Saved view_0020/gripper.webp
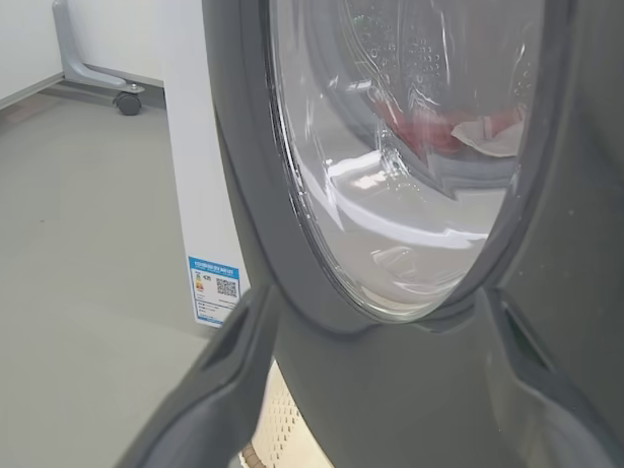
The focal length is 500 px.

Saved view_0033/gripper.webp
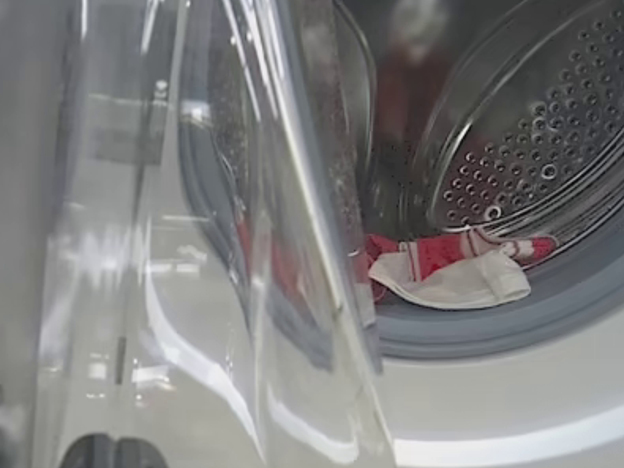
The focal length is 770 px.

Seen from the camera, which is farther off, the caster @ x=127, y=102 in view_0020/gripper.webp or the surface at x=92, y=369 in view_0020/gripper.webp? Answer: the caster @ x=127, y=102 in view_0020/gripper.webp
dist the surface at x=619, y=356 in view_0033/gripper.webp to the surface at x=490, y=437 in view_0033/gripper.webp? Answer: approx. 3.7 inches
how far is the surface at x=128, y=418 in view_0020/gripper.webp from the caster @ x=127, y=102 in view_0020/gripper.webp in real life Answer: approx. 35.3 inches
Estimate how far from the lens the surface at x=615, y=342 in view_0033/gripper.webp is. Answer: approx. 21.1 inches
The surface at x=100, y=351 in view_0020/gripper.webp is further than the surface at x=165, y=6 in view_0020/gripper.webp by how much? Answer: approx. 9.6 inches
